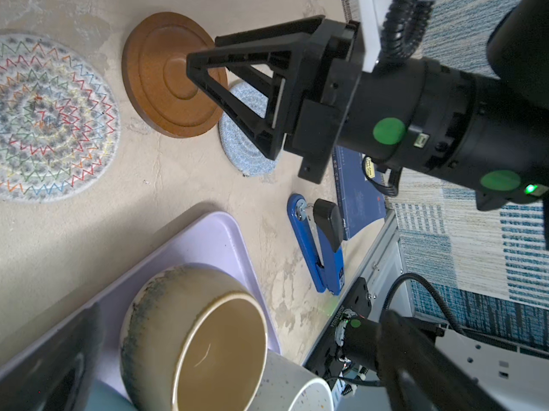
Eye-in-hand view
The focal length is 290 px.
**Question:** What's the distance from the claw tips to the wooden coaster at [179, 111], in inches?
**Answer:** The gap is 7.9in.

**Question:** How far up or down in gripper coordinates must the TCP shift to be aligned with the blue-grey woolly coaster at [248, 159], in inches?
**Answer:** Go 2.2in down.

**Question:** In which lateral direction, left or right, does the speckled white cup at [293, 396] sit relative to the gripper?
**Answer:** The speckled white cup at [293, 396]? right.

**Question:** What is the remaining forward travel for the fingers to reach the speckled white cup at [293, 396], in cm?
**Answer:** 6.2cm more.

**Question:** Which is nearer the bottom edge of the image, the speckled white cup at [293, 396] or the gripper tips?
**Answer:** The speckled white cup at [293, 396] is nearer the bottom of the image than the gripper tips.

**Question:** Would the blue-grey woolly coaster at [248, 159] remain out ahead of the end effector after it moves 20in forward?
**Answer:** no

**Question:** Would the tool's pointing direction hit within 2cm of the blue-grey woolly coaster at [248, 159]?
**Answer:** no

